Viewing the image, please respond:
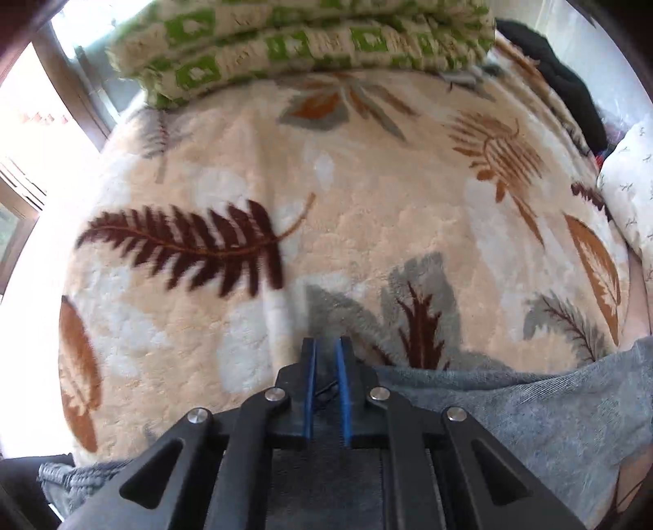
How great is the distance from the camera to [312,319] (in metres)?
0.126

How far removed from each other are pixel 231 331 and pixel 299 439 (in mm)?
76

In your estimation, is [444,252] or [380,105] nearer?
[444,252]

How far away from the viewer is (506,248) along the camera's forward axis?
0.139 meters

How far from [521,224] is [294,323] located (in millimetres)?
181

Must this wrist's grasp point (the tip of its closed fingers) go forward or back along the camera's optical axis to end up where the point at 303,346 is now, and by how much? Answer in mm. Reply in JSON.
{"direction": "back", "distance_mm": 24}

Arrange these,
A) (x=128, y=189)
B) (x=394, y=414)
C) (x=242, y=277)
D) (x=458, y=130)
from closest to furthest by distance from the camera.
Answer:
(x=394, y=414), (x=242, y=277), (x=128, y=189), (x=458, y=130)

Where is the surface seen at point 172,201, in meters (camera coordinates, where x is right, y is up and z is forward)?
(-0.106, 0.055, 0.147)

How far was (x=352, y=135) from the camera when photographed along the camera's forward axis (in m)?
0.166

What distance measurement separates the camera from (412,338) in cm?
12.4

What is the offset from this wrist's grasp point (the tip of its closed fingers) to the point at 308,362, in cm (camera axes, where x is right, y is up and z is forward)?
(-0.5, 0.2, -3.5)

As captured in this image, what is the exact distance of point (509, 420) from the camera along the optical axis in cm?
10.1

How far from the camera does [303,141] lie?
0.162 m

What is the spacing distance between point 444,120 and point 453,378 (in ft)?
0.712

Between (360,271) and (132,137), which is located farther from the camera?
(132,137)

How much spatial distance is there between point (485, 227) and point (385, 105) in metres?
0.138

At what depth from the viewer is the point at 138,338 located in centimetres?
11.9

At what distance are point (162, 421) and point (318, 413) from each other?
91 millimetres

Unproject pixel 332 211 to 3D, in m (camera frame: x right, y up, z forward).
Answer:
(0.006, 0.041, 0.146)

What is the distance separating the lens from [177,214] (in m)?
0.144

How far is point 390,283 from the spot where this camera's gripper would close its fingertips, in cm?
5.0

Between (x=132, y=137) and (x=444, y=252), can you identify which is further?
(x=132, y=137)

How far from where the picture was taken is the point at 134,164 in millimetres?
165

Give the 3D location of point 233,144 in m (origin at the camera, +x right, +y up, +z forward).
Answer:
(-0.066, 0.101, 0.159)

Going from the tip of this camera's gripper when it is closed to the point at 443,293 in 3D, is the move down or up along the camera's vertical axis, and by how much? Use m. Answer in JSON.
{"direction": "up", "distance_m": 0.027}

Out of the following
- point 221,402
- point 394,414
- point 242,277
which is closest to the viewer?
point 394,414

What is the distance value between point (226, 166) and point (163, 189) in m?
0.053
